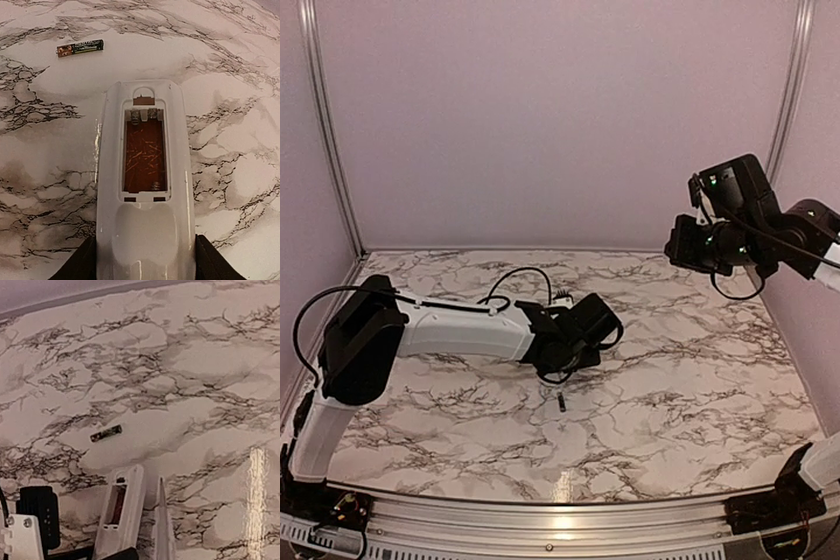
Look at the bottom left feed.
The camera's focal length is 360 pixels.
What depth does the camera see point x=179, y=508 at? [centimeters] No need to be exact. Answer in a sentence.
Measured from the camera, point x=179, y=508 is 41 cm away.
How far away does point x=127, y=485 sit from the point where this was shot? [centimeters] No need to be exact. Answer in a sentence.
The camera is separated from point x=127, y=485 by 39 cm.
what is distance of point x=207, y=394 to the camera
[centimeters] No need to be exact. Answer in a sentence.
Along the camera's viewing axis, point x=207, y=394 is 45 cm out.
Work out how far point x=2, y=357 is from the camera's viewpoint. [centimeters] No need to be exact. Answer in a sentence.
The depth of point x=2, y=357 is 63 cm.
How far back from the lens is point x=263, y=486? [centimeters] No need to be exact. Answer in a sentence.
The range from the camera to point x=263, y=486 is 38 cm.
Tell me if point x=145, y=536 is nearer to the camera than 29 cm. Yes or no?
No.
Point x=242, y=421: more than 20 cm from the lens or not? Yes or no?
Yes.
